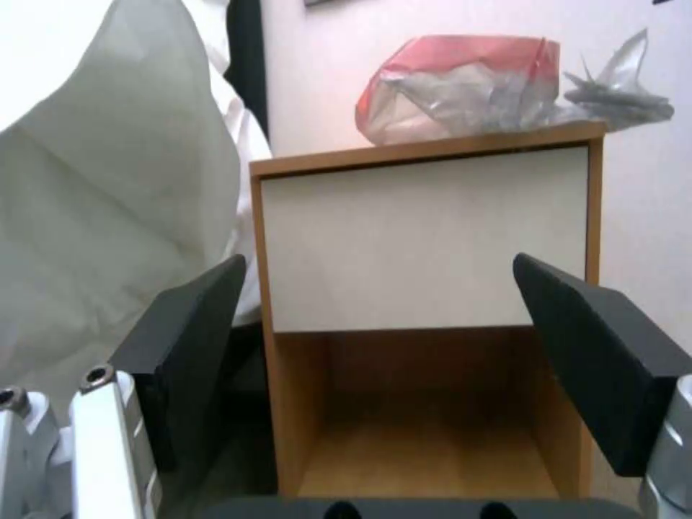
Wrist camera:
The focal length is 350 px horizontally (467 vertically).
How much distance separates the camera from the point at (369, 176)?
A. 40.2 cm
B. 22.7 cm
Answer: A. 40.2 cm
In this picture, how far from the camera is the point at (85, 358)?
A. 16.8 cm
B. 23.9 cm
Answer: B. 23.9 cm
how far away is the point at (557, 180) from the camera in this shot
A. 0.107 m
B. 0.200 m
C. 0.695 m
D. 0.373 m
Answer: D. 0.373 m
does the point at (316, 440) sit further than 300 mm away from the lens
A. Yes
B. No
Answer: A. Yes
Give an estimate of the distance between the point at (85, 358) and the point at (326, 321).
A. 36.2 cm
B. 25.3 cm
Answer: B. 25.3 cm
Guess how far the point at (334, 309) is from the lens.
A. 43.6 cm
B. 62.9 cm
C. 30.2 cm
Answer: A. 43.6 cm
